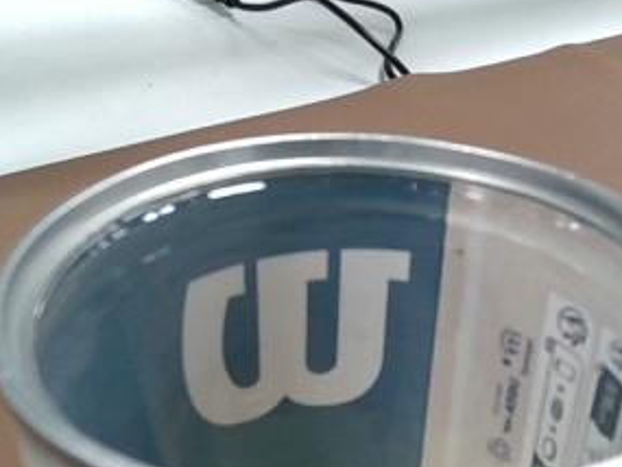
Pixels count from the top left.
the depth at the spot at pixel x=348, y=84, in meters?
0.655 m
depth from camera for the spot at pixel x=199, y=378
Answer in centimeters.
13.0 cm
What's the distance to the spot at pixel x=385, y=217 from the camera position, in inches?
5.2 in
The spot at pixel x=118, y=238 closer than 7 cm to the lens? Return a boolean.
False
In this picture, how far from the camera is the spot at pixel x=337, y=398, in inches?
5.5 in
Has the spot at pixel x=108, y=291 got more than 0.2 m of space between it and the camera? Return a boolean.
False
